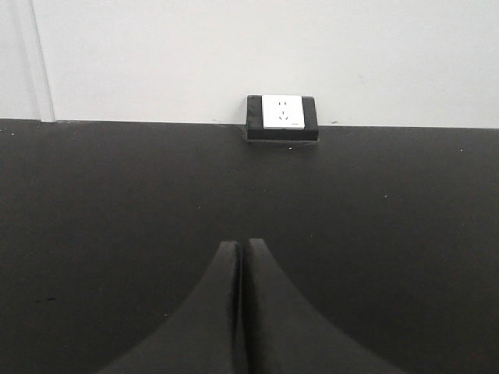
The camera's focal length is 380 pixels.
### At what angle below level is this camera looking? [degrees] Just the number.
30

